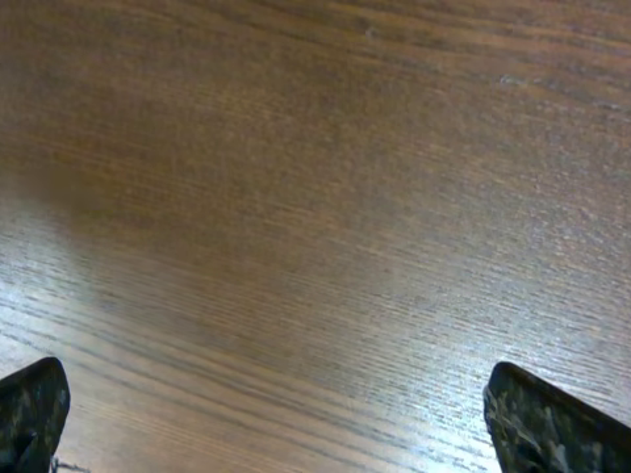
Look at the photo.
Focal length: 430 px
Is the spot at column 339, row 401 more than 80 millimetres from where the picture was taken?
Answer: Yes.
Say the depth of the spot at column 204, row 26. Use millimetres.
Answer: About 146 millimetres.
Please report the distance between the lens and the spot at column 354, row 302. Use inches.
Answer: About 6.8 inches.
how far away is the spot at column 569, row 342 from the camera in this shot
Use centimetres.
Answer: About 16.9 centimetres.
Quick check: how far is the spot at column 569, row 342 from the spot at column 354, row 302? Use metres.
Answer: About 0.081 metres.
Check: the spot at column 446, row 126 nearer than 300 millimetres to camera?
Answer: Yes.
